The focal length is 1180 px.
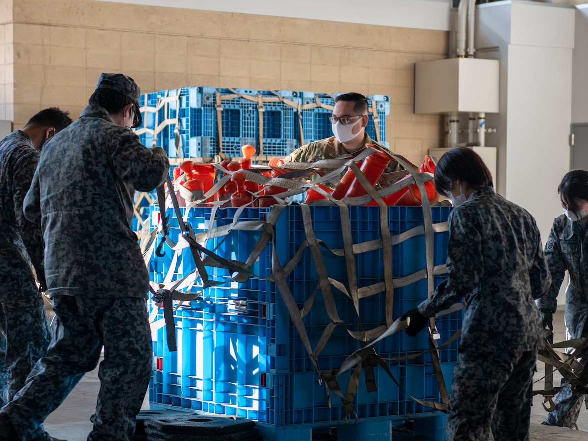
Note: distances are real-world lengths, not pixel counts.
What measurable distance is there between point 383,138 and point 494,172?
6814mm

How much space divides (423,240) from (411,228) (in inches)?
4.5

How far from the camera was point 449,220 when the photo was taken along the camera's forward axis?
511cm

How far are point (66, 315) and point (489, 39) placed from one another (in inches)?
504

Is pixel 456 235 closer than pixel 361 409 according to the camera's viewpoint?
Yes

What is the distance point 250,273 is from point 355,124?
1.60 m

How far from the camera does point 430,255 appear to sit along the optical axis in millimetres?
5937

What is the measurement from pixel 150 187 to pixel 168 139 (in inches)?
233

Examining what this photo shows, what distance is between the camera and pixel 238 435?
5433 millimetres

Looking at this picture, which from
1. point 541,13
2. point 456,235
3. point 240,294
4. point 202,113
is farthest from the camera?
point 541,13

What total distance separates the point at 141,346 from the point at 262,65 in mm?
10768

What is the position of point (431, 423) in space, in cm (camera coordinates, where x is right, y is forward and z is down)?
(73, 619, 108)

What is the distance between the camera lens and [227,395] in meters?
5.87

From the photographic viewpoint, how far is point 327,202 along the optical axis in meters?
5.74

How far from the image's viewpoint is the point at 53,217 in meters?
5.39

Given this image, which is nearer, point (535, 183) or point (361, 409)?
point (361, 409)

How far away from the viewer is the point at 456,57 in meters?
17.0

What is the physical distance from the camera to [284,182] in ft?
19.6

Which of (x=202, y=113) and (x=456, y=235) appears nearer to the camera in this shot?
(x=456, y=235)

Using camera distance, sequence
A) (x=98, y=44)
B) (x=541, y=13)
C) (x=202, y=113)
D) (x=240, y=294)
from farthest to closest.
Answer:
(x=541, y=13) > (x=98, y=44) > (x=202, y=113) > (x=240, y=294)

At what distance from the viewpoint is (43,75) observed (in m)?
14.2

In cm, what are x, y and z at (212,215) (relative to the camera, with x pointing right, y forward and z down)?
(-41, 594, -3)

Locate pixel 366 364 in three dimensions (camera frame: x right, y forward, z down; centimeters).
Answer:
(34, 554, 68)
